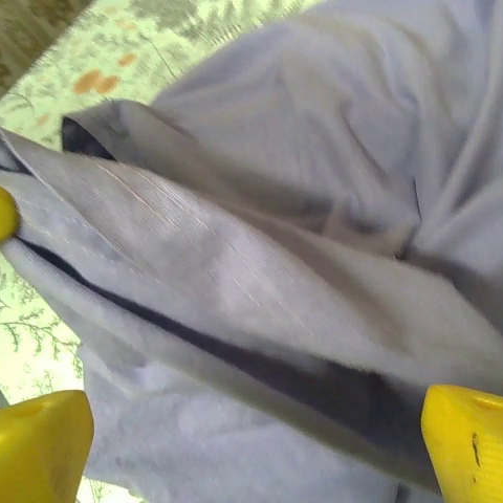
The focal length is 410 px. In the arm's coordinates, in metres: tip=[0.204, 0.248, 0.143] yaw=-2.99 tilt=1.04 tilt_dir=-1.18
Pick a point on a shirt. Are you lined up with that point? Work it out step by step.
Shirt: at (228, 283)
Where the gripper would land if lowered straight down: (355, 457)
Gap right in the image: about -0.009 m
Gap up in the image: about 0.035 m
Image right, in the arm's axes = (cos(yaw), sin(yaw)) = (cos(-2.99), sin(-2.99)) = (-0.989, -0.151)
Image up, in the arm's axes = (-sin(yaw), cos(yaw)) = (0.151, -0.989)
Move = gap right * image right + gap up * image up = -0.009 * (-0.989, -0.151) + 0.035 * (0.151, -0.989) = (0.014, -0.033) m
Goal = tip + move = (0.204, 0.248) + (0.014, -0.033) = (0.218, 0.215) m
Distance to move = sqrt(0.014^2 + (-0.033)^2) = 0.036 m
Lined up (within 0.02 m)? 0.036 >= 0.02, so no
